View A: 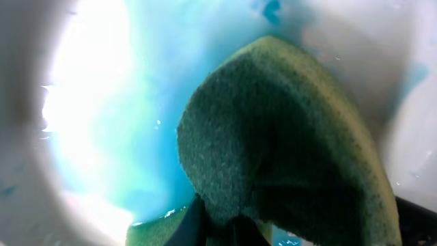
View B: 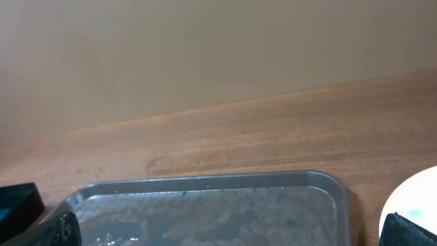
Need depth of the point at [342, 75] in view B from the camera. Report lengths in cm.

About 57.0 cm.

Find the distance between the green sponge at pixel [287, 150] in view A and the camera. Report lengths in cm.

About 7.8 cm.

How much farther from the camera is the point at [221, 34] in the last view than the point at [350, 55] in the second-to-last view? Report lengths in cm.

50.4 cm.

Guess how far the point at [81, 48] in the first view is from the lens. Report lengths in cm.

About 8.2 cm.

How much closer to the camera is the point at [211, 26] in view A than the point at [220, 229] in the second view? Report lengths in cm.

27.1 cm.

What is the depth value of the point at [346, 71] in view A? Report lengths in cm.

About 8.6 cm.

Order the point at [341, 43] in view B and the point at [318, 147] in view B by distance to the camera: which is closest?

The point at [318, 147] in view B.

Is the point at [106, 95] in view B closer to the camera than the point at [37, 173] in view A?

No.

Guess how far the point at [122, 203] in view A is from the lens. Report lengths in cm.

About 11.5 cm.

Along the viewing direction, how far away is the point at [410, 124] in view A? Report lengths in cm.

About 10.2 cm.

